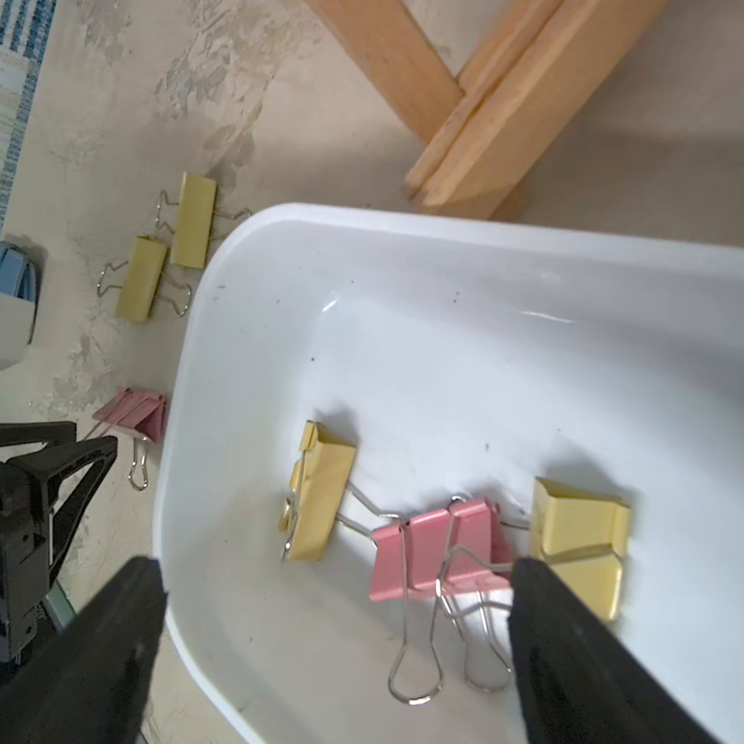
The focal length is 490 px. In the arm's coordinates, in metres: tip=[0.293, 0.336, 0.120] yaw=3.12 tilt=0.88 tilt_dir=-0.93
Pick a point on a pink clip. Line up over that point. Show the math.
Pink clip: pixel (481, 538)
Going straight down, the gripper lands at: (509, 508)
Error right in the image ≈ -0.007 m
Error up in the image ≈ -0.009 m
Image right, in the arm's axes = (cos(yaw), sin(yaw)) = (cos(3.12), sin(3.12)) = (-1.000, 0.022)
Image up, in the arm's axes = (-sin(yaw), cos(yaw)) = (-0.022, -1.000)
Move = error right · image right + error up · image up = -0.007 · (-1.000, 0.022) + (-0.009) · (-0.022, -1.000) = (0.007, 0.009) m
Goal = tip + move = (0.293, 0.336) + (0.007, 0.009) = (0.300, 0.345) m
Distance to move = √(0.007² + 0.009²) = 0.011 m
Lined up already (within 0.02 m)? 0.011 < 0.02, so yes
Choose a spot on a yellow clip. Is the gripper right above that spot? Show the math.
Yellow clip: pixel (198, 188)
Going straight down, the gripper lands at: (509, 508)
Error right in the image ≈ -0.169 m
Error up in the image ≈ 0.153 m
Image right, in the arm's axes = (cos(yaw), sin(yaw)) = (cos(3.12), sin(3.12)) = (-1.000, 0.022)
Image up, in the arm's axes = (-sin(yaw), cos(yaw)) = (-0.022, -1.000)
Move = error right · image right + error up · image up = -0.169 · (-1.000, 0.022) + 0.153 · (-0.022, -1.000) = (0.166, -0.157) m
Goal = tip + move = (0.293, 0.336) + (0.166, -0.157) = (0.459, 0.179) m
Distance to move = √(0.166² + (-0.157)²) = 0.228 m
Lined up (within 0.02 m)? 0.228 ≥ 0.02, so no
